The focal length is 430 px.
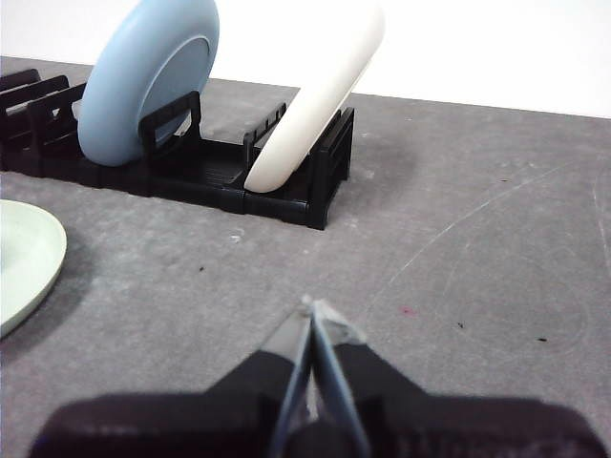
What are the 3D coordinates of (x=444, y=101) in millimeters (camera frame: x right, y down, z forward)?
(220, -212, 723)

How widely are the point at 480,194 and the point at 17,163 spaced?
484mm

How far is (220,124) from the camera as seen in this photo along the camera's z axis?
60.3 centimetres

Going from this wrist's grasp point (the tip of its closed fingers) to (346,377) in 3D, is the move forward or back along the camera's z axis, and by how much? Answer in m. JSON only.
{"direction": "back", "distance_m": 0.049}

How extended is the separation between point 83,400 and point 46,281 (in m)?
0.09

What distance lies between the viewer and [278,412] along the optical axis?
2.89 inches

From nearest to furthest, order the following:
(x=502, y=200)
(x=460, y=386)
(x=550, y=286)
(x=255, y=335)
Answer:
(x=460, y=386) < (x=255, y=335) < (x=550, y=286) < (x=502, y=200)

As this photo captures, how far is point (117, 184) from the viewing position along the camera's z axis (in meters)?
0.43

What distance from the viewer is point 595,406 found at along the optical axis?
0.24 m

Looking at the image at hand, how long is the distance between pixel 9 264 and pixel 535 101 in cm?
73.0

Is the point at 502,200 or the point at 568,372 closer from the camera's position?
the point at 568,372

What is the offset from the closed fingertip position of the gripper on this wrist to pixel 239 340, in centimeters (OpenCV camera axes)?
(-4.8, 4.7, 14.4)

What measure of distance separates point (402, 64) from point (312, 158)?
44.6 centimetres

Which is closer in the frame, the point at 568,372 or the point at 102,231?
the point at 568,372

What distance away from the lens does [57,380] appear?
0.813ft

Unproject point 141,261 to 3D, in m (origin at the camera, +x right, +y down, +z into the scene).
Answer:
(-0.135, 0.027, 0.341)

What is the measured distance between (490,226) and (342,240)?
0.14 m

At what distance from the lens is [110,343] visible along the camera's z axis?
10.70 inches

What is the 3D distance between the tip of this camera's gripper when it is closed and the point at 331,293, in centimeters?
18.5

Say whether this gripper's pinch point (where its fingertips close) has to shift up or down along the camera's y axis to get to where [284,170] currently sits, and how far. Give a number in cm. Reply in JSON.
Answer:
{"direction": "up", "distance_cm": 7.2}

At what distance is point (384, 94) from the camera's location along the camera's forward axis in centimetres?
74.6

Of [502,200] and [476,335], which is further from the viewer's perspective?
[502,200]

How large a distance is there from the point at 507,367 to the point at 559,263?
0.13 metres

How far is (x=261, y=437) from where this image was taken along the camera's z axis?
0.06m

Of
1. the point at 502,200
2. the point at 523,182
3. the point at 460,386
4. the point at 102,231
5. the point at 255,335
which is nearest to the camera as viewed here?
the point at 460,386

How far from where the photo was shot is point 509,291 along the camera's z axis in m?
0.33

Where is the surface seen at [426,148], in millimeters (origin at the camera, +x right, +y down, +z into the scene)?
(145, -102, 553)
